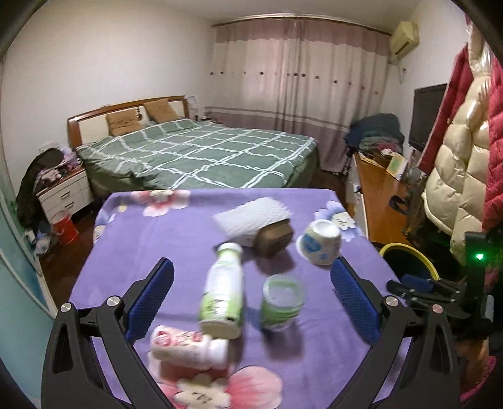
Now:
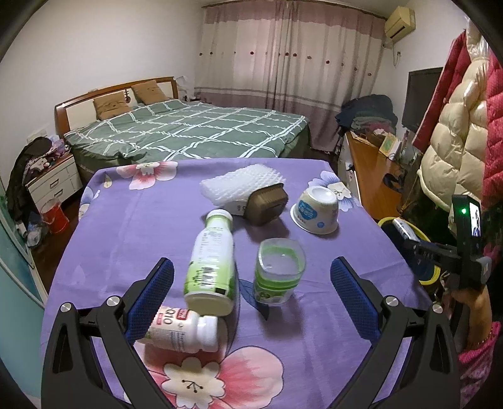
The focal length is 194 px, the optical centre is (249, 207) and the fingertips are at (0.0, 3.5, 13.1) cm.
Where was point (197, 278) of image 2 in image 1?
[210, 308]
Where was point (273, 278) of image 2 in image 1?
[277, 309]
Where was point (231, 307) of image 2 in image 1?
[239, 332]
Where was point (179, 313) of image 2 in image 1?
[194, 336]
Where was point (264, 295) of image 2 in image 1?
[268, 323]
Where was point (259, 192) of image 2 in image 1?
[267, 227]
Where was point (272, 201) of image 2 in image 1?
[279, 236]
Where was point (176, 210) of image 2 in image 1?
[189, 239]
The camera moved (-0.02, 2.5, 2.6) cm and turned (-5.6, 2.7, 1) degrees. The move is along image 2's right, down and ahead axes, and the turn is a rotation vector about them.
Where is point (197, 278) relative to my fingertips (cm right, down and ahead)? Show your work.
In image 1: (210, 308)
Lens distortion: too large to triangulate
Depth by eye ≈ 17.3 cm
Right of the camera ≈ -5.0 cm
Down from the camera ≈ 6.9 cm
From the fingertips = (right, down, depth) - fingertips = (-5.0, 6.9, 17.3) - (0.0, 3.5, 13.1) = (-5.0, 3.4, 4.2) cm
Between the fingers? no
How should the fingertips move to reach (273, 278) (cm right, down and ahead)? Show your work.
In image 1: (277, 309)
Lens distortion: too large to triangulate
Depth by eye ≈ 17.6 cm
Right of the camera ≈ 2.3 cm
Down from the camera ≈ 6.8 cm
From the fingertips = (right, down, depth) - fingertips = (2.3, 6.8, 17.6) - (0.0, 3.5, 13.1) = (2.3, 3.3, 4.5) cm
Between the fingers? no
